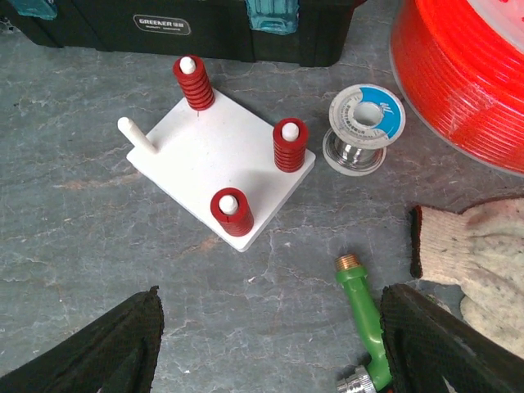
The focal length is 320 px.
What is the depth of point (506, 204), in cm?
29.1
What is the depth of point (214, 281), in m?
0.297
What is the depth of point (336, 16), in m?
0.289
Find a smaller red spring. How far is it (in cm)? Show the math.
Position in the image: (195, 85)
Edge pixels: (182, 89), (207, 76)
Apparent span = √((207 − 182)² + (89 − 76)²) = 28 px
Real span ≈ 2.7 cm
Depth = focal length × real span / apparent span = 320 × 2.7 / 28 = 30.9 cm
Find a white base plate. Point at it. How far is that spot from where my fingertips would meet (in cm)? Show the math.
Where the fingertips would meet: pixel (262, 304), depth ≈ 9.6 cm
White base plate: pixel (214, 149), depth ≈ 32.6 cm
Ahead = object depth − fingertip depth = 32.6 − 9.6 = 23.0 cm
Right of the fingertips ≈ -4.8 cm
Down from the fingertips ≈ -8.0 cm
Total distance = √(ahead² + right² + down²) = √(23.0² + (-4.8)² + (-8.0)²) = 24.8 cm
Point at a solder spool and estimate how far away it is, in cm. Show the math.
Position in the image: (366, 112)
Edge pixels: (334, 168), (384, 89)
Apparent span = √((384 − 334)² + (168 − 89)²) = 93 px
Real span ≈ 8.6 cm
Depth = focal length × real span / apparent span = 320 × 8.6 / 93 = 29.6 cm
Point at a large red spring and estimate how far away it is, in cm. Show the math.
Position in the image: (288, 146)
Edge pixels: (273, 145), (305, 145)
Apparent span = 305 − 273 = 32 px
Real span ≈ 2.7 cm
Depth = focal length × real span / apparent span = 320 × 2.7 / 32 = 27.0 cm
